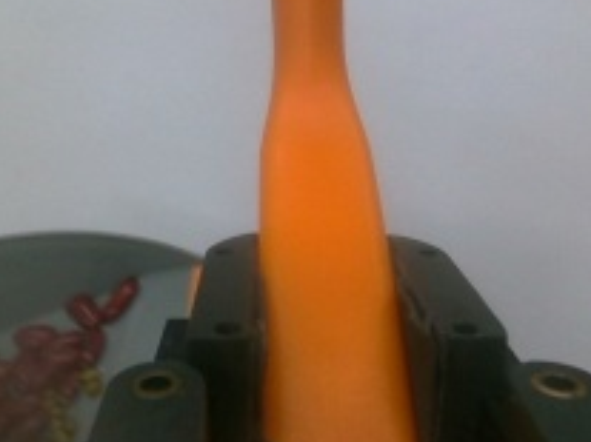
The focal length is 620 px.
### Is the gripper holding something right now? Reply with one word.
Yes

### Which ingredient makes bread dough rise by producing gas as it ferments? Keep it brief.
Yeast

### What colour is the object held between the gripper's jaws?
Orange

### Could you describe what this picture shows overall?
A dark two-jawed gripper is holding a smooth orange object that looks like a handle, against a plain pale background. At the lower left, part of a grey round container is visible, with dark red bean-like pieces and a few small yellowish-green bits in it.

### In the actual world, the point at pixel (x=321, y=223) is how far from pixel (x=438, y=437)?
A string stretched from the point at pixel (x=321, y=223) to pixel (x=438, y=437) would measure 4.1 centimeters.

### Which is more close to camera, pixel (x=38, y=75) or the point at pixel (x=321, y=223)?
In the depth comparison of pixel (x=38, y=75) and the point at pixel (x=321, y=223), the closer one is the point at pixel (x=321, y=223).

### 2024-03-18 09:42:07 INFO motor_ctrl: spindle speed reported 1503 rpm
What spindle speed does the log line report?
1503 rpm

